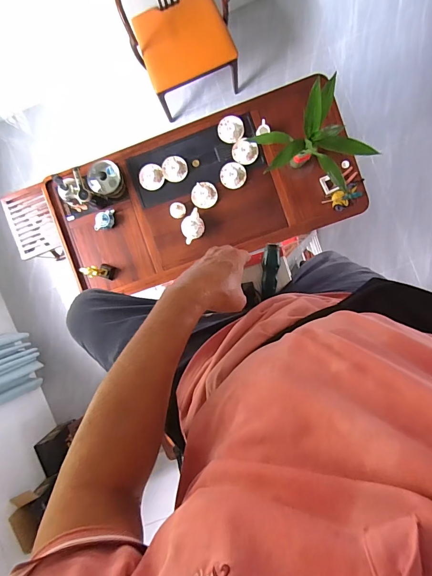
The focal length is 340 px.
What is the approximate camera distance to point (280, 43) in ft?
7.469

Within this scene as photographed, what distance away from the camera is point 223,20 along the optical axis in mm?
1938

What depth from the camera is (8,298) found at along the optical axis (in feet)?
8.382

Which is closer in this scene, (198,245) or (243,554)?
(243,554)

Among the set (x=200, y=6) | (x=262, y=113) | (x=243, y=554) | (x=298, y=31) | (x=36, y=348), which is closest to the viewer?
(x=243, y=554)

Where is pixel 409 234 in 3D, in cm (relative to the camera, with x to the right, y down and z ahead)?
(131.1, -36.4, 233.5)

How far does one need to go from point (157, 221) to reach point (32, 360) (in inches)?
60.51

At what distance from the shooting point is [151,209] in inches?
71.66

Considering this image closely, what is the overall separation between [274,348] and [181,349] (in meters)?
0.111

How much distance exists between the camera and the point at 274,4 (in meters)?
2.185

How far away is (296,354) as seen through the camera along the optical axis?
0.311 meters

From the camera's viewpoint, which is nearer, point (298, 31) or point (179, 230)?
point (179, 230)

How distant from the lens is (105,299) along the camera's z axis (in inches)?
24.56

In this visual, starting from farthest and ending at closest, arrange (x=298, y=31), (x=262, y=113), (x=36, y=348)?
1. (x=36, y=348)
2. (x=298, y=31)
3. (x=262, y=113)

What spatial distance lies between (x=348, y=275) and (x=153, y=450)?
1.474 feet

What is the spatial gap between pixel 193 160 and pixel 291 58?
1195mm

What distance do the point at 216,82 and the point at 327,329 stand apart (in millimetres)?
2451

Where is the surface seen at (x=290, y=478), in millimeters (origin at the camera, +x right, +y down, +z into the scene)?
(45, 116, 209)

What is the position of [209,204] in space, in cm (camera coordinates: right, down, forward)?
(-3.3, -43.0, 176.9)

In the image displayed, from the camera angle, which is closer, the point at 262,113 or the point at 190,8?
the point at 262,113

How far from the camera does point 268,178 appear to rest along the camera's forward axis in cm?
174.8

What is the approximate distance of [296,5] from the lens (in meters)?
2.189

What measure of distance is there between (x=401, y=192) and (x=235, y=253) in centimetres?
224.7
